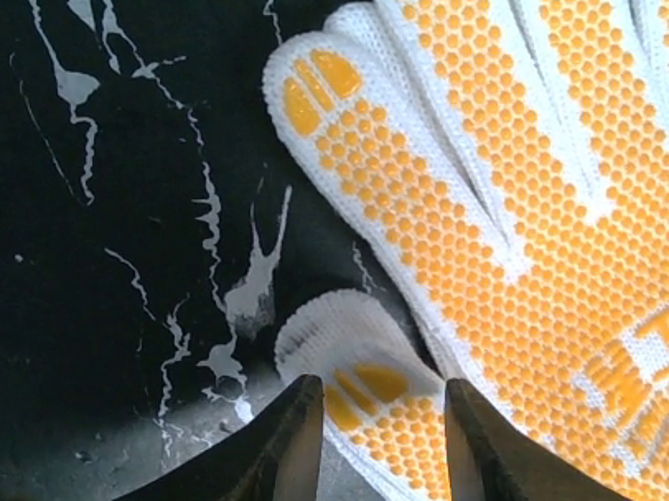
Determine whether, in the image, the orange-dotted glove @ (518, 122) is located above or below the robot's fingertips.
above
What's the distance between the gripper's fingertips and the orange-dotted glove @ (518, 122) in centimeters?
7.3
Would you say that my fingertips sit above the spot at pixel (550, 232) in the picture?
no
